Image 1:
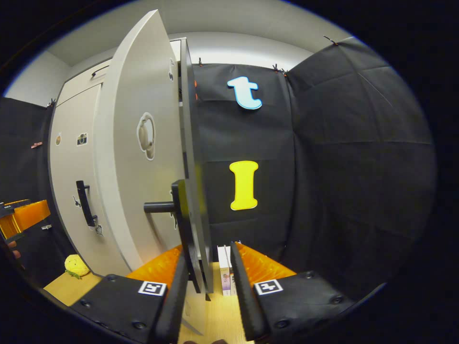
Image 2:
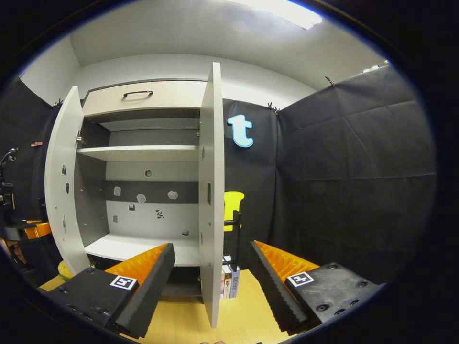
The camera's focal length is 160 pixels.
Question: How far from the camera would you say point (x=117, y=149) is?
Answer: Approximately 13.4 centimeters

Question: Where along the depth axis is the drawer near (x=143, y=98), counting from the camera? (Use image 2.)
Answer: Approximately 14.0 centimeters

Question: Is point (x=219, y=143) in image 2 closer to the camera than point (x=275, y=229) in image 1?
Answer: Yes

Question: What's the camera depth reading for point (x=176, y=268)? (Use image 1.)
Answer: Approximately 8.2 centimeters

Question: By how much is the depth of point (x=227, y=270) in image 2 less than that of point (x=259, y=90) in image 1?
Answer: 11.7 centimeters

